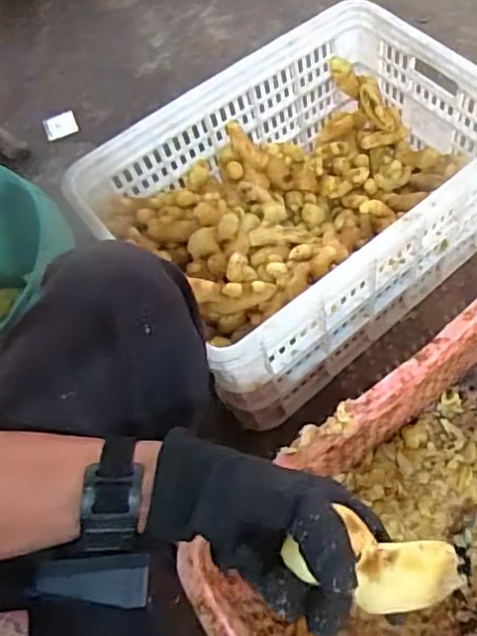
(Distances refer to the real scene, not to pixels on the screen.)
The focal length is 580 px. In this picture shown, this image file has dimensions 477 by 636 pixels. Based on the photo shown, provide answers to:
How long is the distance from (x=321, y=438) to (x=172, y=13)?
1.07 m

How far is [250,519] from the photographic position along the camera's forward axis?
0.39m

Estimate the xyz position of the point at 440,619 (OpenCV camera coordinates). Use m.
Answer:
(0.225, 0.324, 0.655)

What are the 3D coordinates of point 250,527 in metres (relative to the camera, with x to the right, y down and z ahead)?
(0.012, 0.129, 0.391)

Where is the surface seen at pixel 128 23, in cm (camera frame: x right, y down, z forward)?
(-23.7, -64.8, 124.6)

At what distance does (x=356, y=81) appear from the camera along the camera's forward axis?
86.0 centimetres

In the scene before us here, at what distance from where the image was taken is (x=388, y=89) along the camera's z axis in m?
0.88

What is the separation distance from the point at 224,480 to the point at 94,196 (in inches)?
19.36

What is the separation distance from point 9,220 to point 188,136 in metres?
0.26

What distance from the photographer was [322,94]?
922 millimetres

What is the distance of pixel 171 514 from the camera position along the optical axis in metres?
0.42

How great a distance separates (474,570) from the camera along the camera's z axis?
664 mm

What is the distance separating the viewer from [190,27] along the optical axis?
123.5 cm

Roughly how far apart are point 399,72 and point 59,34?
0.84 metres

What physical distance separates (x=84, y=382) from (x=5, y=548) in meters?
0.11

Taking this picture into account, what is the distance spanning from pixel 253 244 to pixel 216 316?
0.397 feet

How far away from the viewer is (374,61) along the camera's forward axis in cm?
85.4

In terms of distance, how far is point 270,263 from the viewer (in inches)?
30.56
